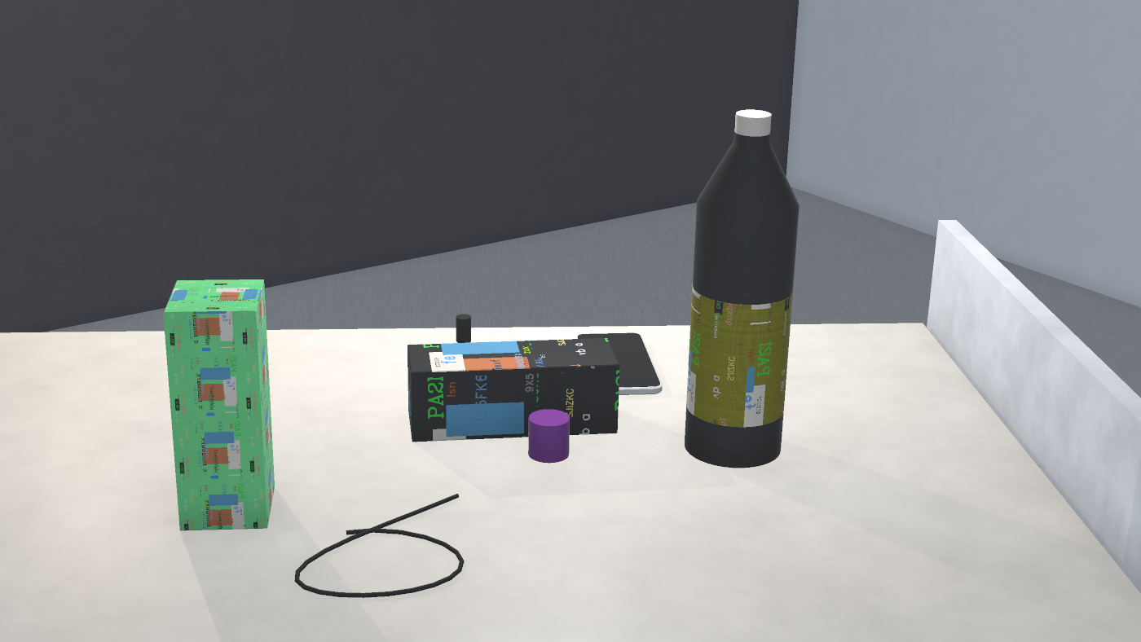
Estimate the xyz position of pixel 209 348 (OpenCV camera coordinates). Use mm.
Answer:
(-280, 21, 1223)

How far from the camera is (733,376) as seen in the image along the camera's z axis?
1375 millimetres

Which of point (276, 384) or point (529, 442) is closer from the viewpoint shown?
point (529, 442)

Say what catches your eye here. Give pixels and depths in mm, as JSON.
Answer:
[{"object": "cylinder", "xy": [548, 436], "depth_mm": 1397}, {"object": "bottle", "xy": [742, 303], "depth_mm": 1350}]

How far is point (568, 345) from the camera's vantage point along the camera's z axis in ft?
4.865

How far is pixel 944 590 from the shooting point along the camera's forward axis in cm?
121.5

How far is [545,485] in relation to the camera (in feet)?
4.483

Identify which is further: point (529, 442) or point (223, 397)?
point (529, 442)

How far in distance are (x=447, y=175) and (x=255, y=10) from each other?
730 mm

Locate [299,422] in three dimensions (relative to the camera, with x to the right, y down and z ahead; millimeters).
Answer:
(-253, 95, 1476)

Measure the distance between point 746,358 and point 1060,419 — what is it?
28.7 centimetres

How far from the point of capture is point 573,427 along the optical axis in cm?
145.9

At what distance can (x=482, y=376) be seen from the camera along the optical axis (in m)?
1.427

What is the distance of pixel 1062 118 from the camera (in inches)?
163.54

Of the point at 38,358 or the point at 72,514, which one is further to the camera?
the point at 38,358

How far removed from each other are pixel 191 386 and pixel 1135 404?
749 millimetres

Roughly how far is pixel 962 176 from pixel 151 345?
324.7 centimetres

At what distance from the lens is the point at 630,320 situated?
3905 mm
